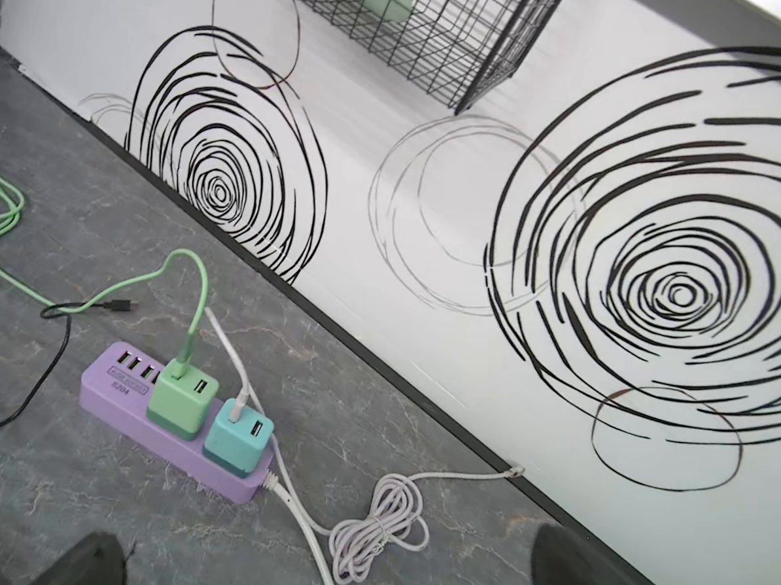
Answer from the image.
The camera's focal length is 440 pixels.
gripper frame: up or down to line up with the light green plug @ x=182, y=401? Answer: It's down.
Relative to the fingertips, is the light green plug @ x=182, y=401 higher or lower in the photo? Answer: In the photo, the light green plug @ x=182, y=401 appears higher than the fingertips.
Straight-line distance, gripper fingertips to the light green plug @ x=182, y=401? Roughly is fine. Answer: 240 mm in a straight line.
